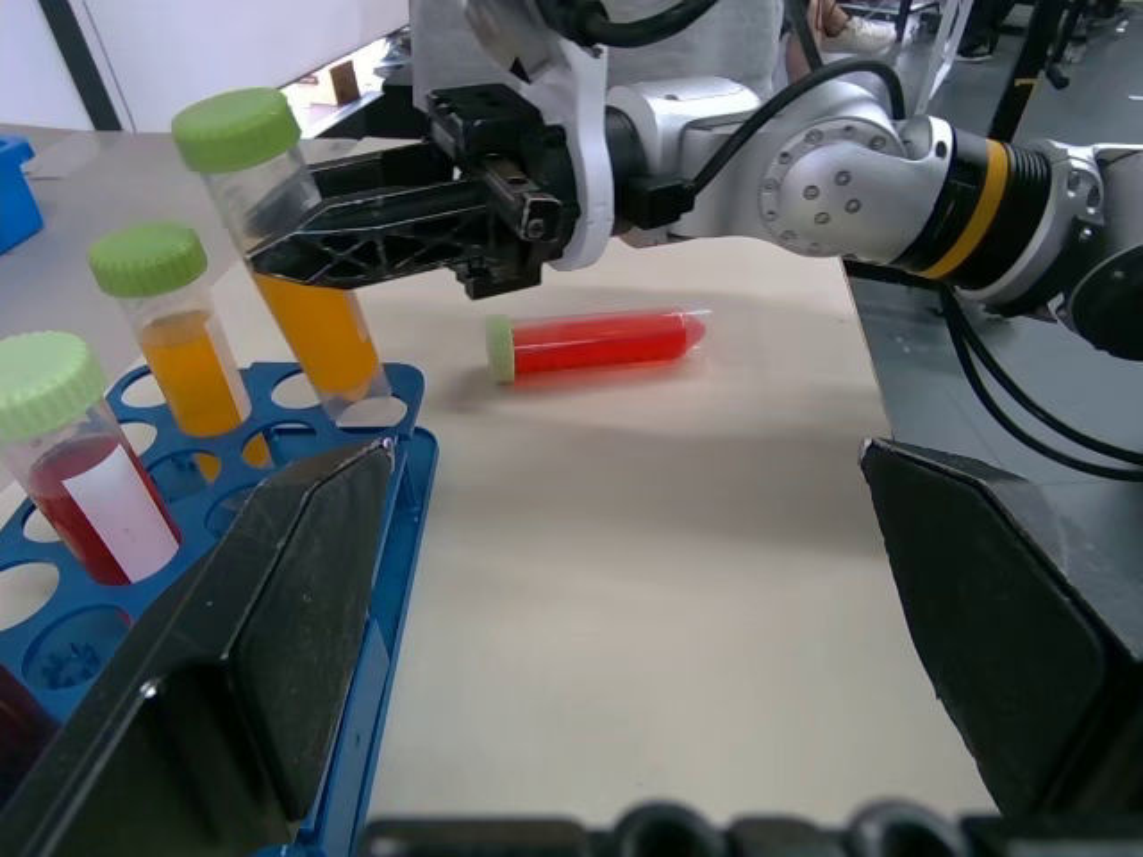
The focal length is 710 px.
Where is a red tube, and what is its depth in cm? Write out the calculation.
Position in the image: (593, 341)
Edge pixels: (512, 352), (703, 337)
Size in pixels = √((703 − 512)² + (352 − 337)²) = 192 px
True size ≈ 9.6 cm
Distance = focal length × true size / size in pixels = 710 × 9.6 / 192 = 35.5 cm
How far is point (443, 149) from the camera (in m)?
0.24
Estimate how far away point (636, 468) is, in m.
0.31
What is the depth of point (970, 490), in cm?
7.6
